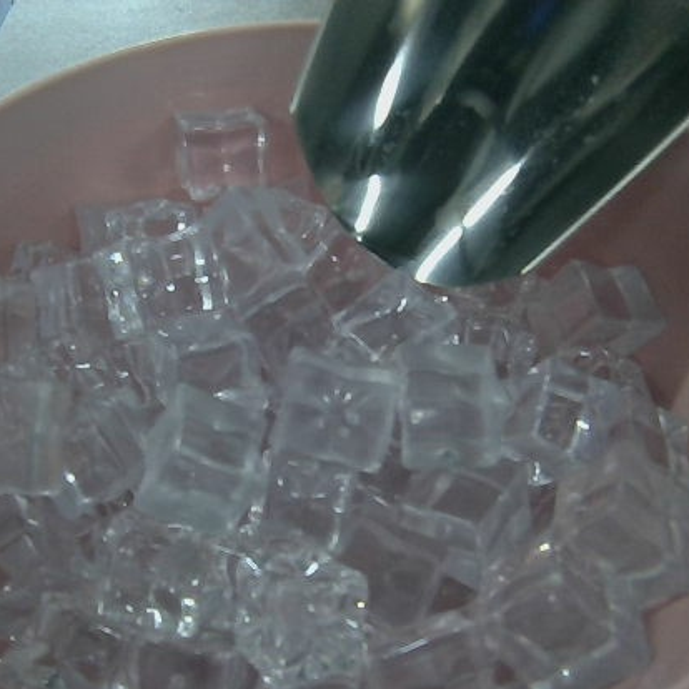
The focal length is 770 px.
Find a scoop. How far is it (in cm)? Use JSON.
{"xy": [466, 128], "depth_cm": 15.8}
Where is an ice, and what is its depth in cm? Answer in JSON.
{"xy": [218, 142], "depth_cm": 22.4}
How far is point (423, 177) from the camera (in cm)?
16.7
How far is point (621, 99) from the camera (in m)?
0.147
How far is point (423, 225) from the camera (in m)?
0.175
